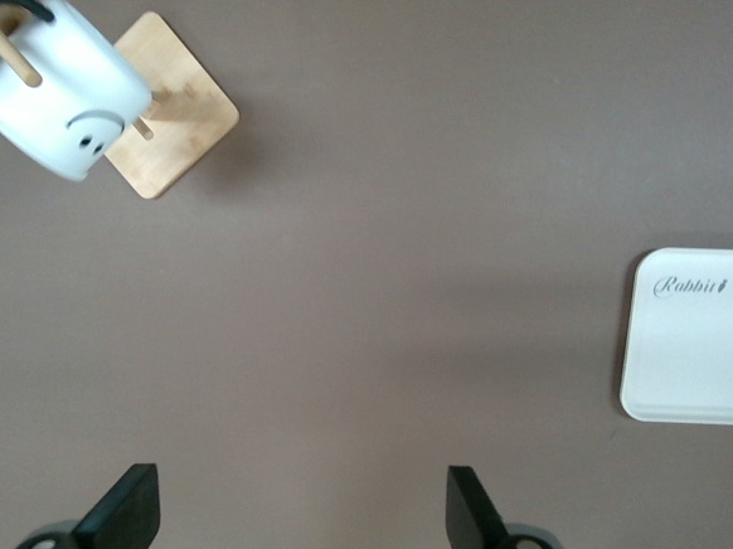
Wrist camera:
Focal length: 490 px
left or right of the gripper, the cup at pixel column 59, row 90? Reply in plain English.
It's left for the cup at pixel column 59, row 90.
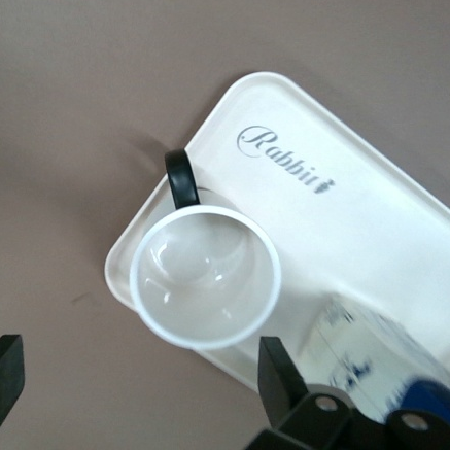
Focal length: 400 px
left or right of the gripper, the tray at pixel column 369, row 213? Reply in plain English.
It's right for the tray at pixel column 369, row 213.
